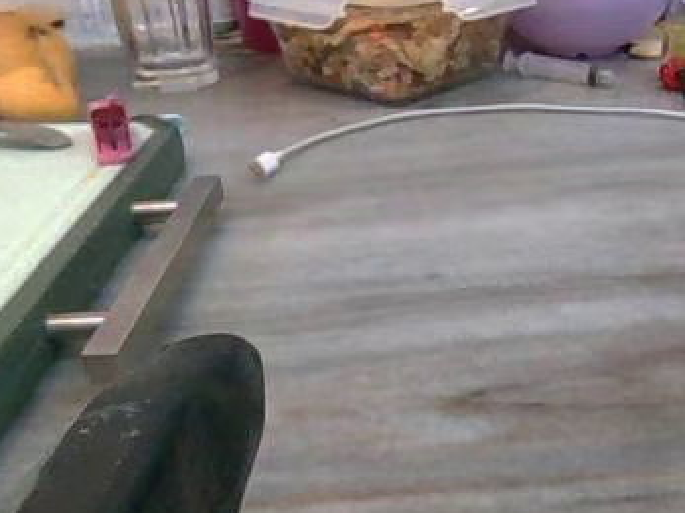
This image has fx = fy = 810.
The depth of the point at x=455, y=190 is 353 mm.
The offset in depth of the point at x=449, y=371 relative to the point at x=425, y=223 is -93 mm.
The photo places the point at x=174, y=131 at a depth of 391 mm.
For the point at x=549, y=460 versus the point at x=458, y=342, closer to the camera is the point at x=549, y=460.
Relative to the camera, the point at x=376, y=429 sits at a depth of 208 mm.
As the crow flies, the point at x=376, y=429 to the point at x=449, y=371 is 33 mm.
